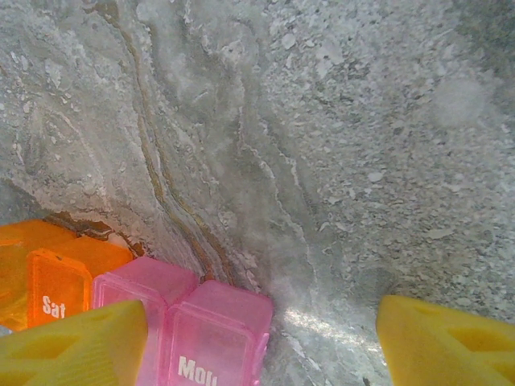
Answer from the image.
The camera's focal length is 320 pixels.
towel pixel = Not found.
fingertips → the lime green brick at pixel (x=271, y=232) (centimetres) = Not in the image.
